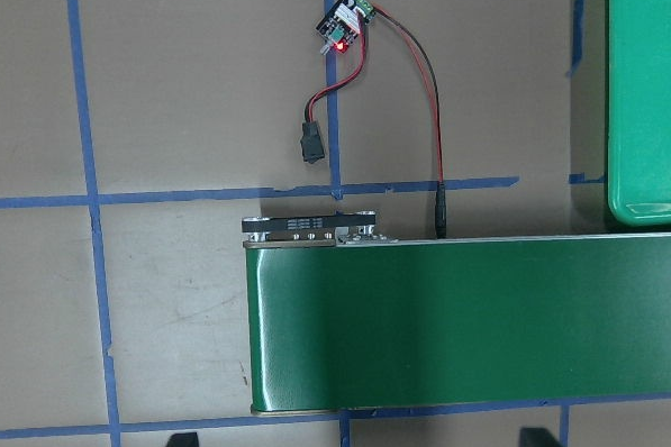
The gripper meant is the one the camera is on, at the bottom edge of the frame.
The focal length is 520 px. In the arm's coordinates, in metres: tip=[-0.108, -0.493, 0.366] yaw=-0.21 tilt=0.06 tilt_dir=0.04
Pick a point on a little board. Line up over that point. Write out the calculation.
Little board: pixel (346, 23)
Where the gripper would land: (312, 286)
Offset right in the image ≈ 0.039 m
Offset up in the image ≈ 0.240 m
Image right, in the arm's axes = (cos(yaw), sin(yaw)) = (cos(-0.21), sin(-0.21)) = (0.978, -0.208)
Image up, in the arm's axes = (-sin(yaw), cos(yaw)) = (0.208, 0.978)
Move = offset right × image right + offset up × image up = 0.039 × (0.978, -0.208) + 0.240 × (0.208, 0.978) = (0.088, 0.227) m
New position = tip + move = (-0.108, -0.493) + (0.088, 0.227) = (-0.020, -0.266) m
Distance to move = √(0.088² + 0.227²) = 0.243 m
Already lined up (within 0.02 m)? 0.243 ≥ 0.02, so no
